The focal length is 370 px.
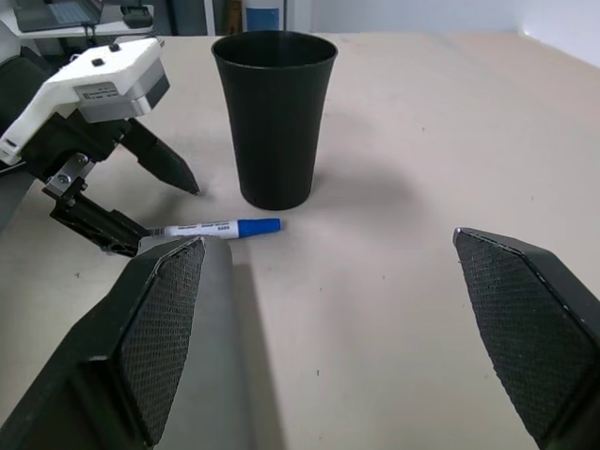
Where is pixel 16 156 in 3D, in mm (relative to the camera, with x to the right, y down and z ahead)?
(-158, -38, 202)

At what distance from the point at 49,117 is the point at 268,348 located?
0.176m

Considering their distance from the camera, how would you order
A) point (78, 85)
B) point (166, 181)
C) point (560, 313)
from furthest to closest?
point (166, 181), point (78, 85), point (560, 313)

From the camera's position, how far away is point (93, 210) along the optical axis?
0.240 m

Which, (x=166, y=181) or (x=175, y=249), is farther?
(x=166, y=181)

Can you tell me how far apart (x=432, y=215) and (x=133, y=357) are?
285 millimetres

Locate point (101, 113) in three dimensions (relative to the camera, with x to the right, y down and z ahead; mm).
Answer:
(-112, -62, 205)

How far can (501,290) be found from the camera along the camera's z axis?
0.262 ft

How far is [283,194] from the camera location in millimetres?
297

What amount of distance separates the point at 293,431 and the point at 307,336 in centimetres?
5.4

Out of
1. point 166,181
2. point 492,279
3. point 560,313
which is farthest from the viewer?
point 166,181

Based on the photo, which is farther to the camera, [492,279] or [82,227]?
[82,227]

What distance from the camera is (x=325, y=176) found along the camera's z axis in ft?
1.138

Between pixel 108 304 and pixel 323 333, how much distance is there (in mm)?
171

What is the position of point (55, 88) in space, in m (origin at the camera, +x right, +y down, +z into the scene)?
(-0.127, -0.071, 0.190)

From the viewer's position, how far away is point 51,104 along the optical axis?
0.194 m

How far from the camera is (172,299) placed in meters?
0.078

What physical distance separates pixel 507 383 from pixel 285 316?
16.1 cm

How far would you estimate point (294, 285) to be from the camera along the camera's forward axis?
0.247 metres

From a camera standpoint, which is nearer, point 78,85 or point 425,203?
point 78,85

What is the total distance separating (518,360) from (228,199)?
0.269 meters

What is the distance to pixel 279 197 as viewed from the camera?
0.298 metres

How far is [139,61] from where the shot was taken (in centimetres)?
19.7
